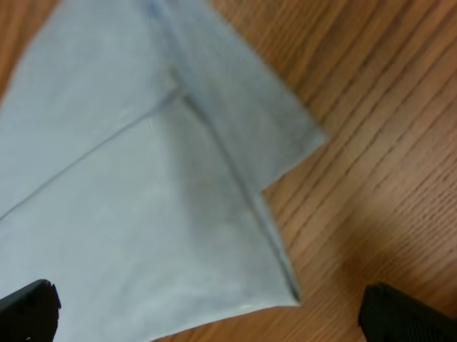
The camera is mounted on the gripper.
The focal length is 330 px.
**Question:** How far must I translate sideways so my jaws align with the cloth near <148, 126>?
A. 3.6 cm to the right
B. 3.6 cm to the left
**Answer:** B

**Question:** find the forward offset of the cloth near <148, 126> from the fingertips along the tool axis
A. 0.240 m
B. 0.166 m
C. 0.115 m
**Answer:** C

